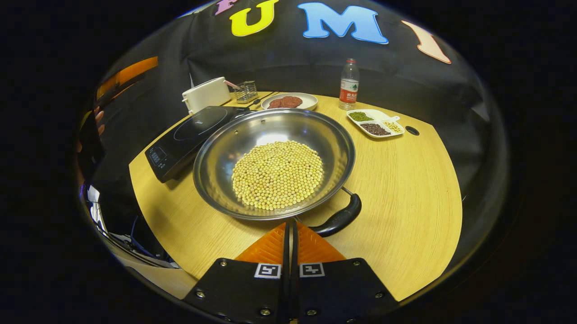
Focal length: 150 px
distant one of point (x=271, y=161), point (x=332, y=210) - Point (x=271, y=161)
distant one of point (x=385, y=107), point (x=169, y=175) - Point (x=385, y=107)
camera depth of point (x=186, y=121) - 40.0 cm
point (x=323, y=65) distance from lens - 44.5 cm
